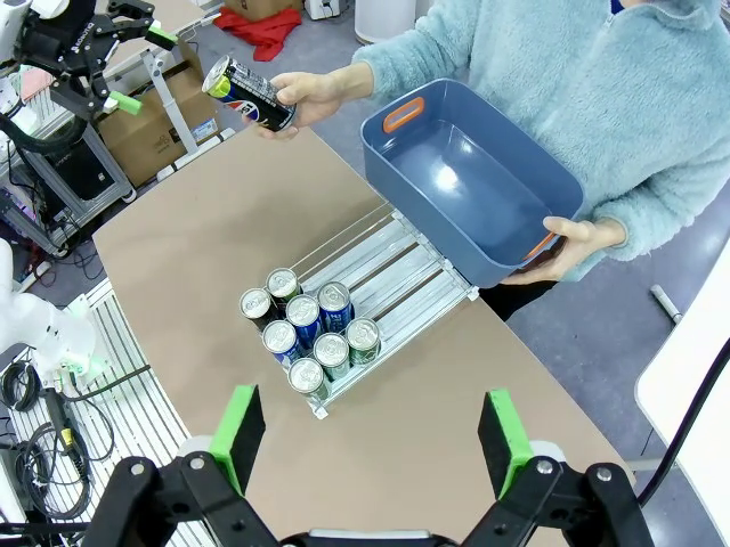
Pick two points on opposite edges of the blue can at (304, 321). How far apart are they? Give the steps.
Actual size ≈ 4.3 cm
Opposite edges: (294, 327), (319, 313)
Size in the image = √((319 − 294)² + (327 − 313)²) = 29 px
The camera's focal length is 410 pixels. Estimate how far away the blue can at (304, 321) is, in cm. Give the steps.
Depth = focal length × actual size / size in the image = 410 × 4.3 / 29 = 60.8 cm
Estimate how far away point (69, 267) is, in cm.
177.6
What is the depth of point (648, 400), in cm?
68.8
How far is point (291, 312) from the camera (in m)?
0.62
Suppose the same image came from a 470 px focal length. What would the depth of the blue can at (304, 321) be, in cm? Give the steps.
Depth = focal length × actual size / size in the image = 470 × 4.3 / 29 = 69.7 cm
